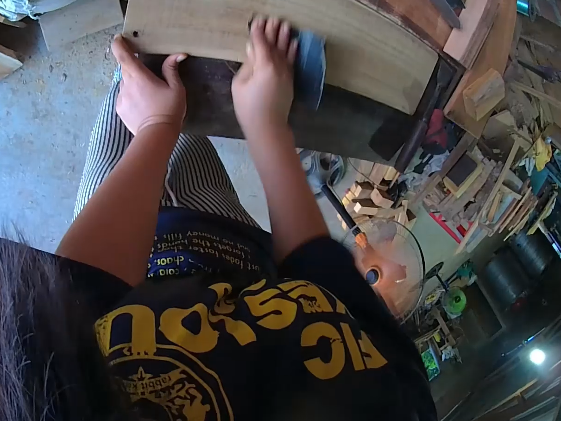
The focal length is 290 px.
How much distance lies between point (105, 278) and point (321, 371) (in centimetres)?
15.8

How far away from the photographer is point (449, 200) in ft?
4.781

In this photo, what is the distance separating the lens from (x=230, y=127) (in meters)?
0.404

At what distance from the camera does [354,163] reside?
65.68 inches

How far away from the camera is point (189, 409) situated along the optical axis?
0.097 m

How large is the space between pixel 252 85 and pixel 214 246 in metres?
0.196

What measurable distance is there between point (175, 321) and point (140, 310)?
0.020 m

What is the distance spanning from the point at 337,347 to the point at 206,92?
1.109 ft

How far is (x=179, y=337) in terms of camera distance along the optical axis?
125 millimetres

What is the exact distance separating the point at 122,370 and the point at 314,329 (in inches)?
4.97

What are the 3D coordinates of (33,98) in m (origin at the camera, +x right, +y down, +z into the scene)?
(-0.926, -0.468, 0.731)

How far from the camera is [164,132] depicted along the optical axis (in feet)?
0.977

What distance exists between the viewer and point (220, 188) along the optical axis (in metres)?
0.560

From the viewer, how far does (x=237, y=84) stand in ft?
1.055

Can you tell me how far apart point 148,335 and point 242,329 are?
2.29 inches

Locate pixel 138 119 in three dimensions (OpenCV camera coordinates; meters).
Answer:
(-0.173, -0.118, 0.313)

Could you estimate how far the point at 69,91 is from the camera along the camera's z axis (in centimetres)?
80.7

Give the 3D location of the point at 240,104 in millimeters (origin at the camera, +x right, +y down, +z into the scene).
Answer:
(-45, -130, 330)
